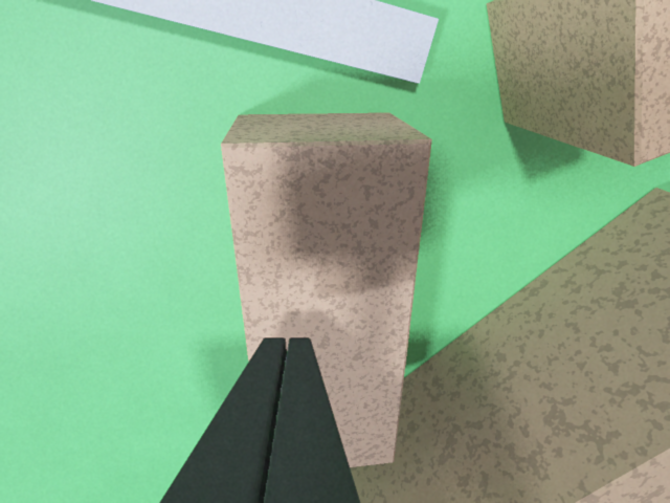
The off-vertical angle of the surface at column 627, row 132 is 0°.
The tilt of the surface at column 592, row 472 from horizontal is 90°.
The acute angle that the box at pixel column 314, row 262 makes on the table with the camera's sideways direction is 90°.
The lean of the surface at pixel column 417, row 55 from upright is 90°.
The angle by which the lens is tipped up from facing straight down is 29°.
